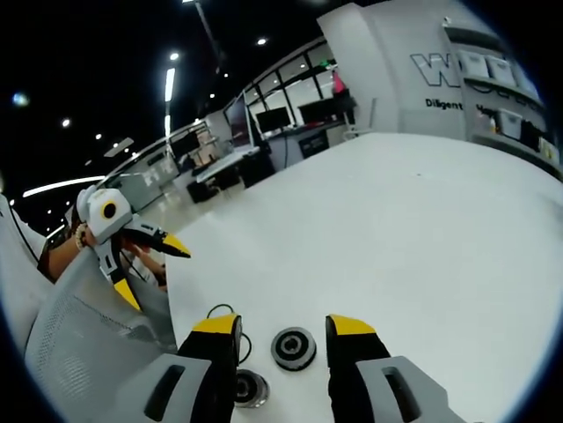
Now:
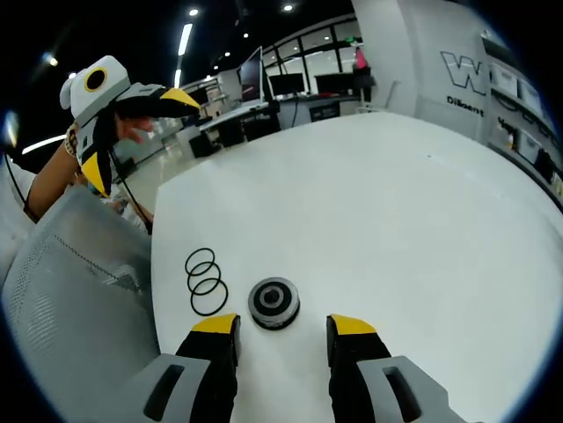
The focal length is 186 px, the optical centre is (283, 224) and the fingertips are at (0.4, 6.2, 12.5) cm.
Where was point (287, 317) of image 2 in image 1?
[306, 360]
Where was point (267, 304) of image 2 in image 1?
[288, 351]
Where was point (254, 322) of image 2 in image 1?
[278, 366]
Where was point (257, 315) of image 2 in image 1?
[280, 361]
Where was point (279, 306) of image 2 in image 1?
[298, 351]
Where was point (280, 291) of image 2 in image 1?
[298, 339]
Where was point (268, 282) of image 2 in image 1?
[287, 332]
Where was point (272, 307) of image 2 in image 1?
[292, 353]
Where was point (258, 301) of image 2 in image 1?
[279, 349]
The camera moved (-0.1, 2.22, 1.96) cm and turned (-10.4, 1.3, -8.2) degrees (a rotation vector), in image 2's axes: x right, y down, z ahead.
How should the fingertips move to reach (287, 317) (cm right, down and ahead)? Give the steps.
Match in image 1: (306, 360)
Lens distortion: too large to triangulate
Estimated depth ≈ 12.6 cm
Right of the camera ≈ 0.3 cm
Down from the camera ≈ 6.9 cm
From the fingertips = (right, down, depth) - fingertips = (0.3, 6.9, 12.6) - (0.4, 6.2, 12.5) = (-0.1, 0.7, 0.1) cm
Between the fingers? yes
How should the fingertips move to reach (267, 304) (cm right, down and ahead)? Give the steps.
Match in image 1: (288, 351)
Lens distortion: too large to triangulate
Estimated depth ≈ 13.3 cm
Right of the camera ≈ -1.2 cm
Down from the camera ≈ 6.1 cm
From the fingertips = (right, down, depth) - fingertips = (-1.2, 6.1, 13.3) - (0.4, 6.2, 12.5) = (-1.6, -0.1, 0.8) cm
Between the fingers? maybe
